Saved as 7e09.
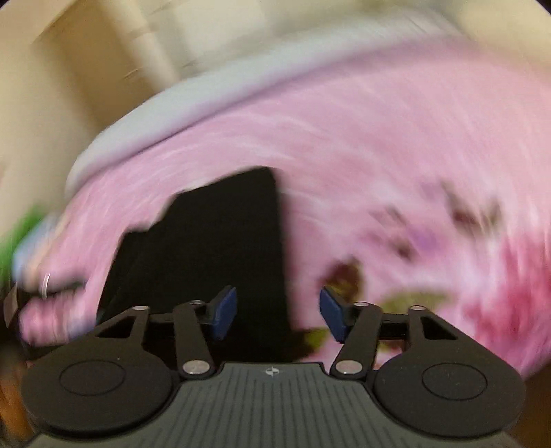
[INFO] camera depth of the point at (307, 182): 33.0 cm.
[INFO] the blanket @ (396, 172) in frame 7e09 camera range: 27.9 cm.
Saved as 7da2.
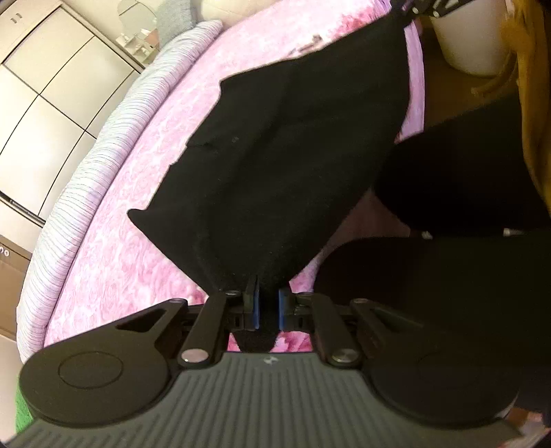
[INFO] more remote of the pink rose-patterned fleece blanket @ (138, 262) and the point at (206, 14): The point at (206, 14).
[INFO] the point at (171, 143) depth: 61.6 cm.
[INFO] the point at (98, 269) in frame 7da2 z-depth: 54.8 cm.
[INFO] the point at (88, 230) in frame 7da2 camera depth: 77.9 cm.
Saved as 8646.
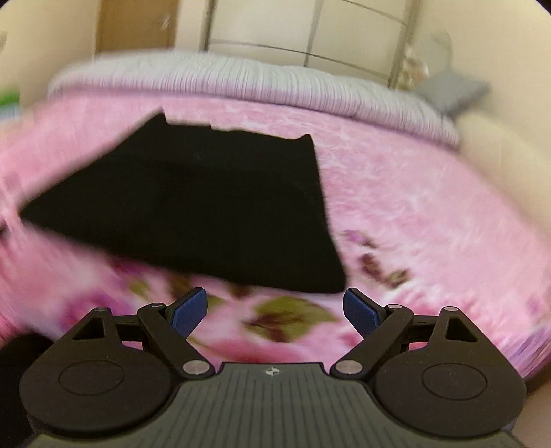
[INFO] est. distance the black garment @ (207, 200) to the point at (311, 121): 58.4 cm.
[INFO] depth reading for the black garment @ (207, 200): 31.2 cm.
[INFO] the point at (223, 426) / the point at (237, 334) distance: 17.3 cm.
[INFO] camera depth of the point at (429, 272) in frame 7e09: 17.9 cm.
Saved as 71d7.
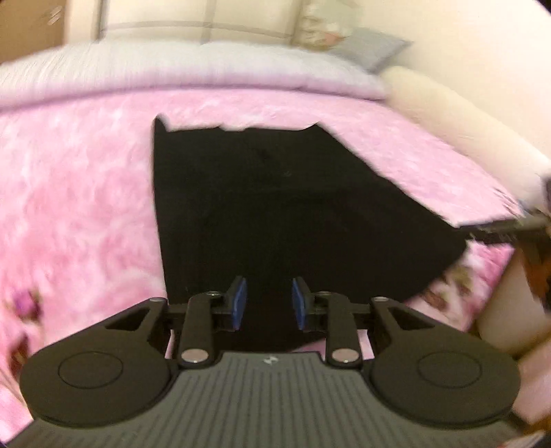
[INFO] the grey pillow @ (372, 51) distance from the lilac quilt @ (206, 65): 86.6 cm.
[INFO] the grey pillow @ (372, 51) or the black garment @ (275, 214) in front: The black garment.
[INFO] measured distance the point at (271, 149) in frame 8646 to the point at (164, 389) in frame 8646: 48.4 cm.
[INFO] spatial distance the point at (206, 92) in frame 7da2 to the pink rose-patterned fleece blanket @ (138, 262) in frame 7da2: 51.6 cm.
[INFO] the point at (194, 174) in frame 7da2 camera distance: 38.5 cm.
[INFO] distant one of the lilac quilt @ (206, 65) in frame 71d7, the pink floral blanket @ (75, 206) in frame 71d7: The lilac quilt.
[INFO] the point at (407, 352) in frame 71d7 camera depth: 6.1 cm.
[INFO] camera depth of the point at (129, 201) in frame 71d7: 28.8 cm.
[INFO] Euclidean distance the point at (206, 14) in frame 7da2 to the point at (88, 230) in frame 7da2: 120.7 cm.
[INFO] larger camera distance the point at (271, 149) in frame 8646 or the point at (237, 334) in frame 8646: The point at (271, 149) in frame 8646.
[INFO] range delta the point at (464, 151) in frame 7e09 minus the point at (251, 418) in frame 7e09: 21.6 cm.
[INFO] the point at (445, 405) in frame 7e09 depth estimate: 3.8 cm.
